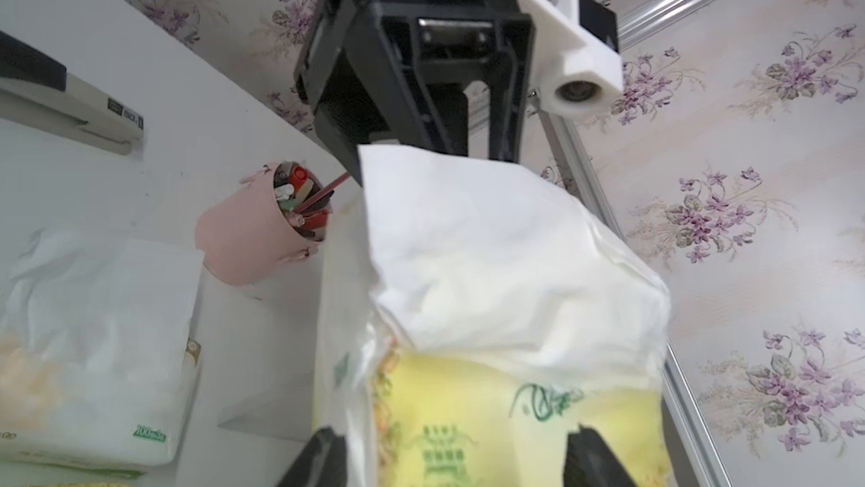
### Is the separation between the pink pen cup and the tool tip below 670 mm? Return a boolean.
True

